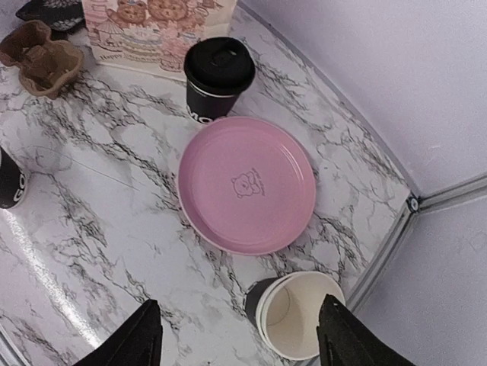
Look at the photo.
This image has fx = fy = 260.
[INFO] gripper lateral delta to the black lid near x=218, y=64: 2.2cm left
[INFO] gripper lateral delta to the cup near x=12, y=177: 27.8cm left
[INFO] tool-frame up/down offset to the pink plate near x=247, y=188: 8.4cm down
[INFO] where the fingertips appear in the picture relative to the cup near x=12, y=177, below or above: below
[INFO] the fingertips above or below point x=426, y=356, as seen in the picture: above
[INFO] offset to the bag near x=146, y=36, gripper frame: 12.7cm left, 13.3cm up and 31.2cm forward
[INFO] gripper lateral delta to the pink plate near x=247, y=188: 1.5cm right
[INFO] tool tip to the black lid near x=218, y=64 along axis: 25.7cm
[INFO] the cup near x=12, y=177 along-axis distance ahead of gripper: 15.9cm
